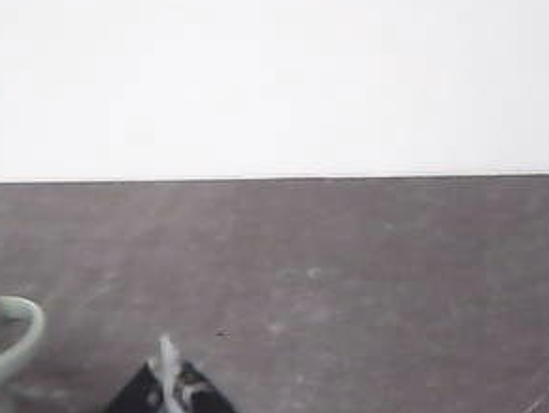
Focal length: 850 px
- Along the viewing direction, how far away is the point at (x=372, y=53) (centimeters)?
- I'd say 79.7 centimeters.
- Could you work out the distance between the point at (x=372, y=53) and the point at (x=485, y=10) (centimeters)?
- It's about 10.1 centimeters.
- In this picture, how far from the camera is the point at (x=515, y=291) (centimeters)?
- 62.9 centimeters.
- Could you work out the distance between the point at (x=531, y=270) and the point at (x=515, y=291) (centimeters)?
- roughly 3.4 centimeters
